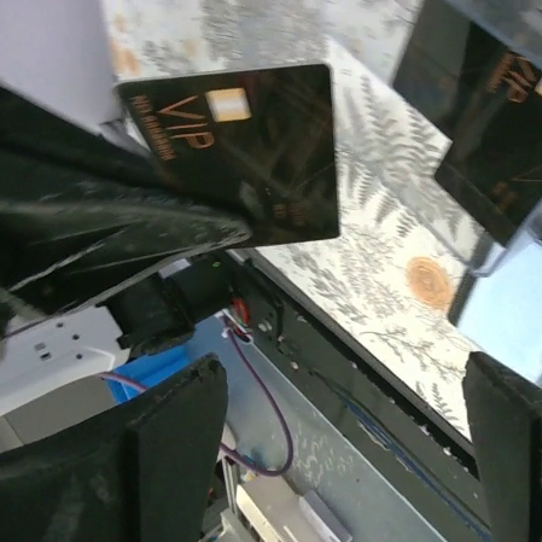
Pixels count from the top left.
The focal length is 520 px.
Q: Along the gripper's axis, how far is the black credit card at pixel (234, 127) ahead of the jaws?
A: 45 millimeters
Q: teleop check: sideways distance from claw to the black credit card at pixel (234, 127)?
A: Left by 30 millimeters
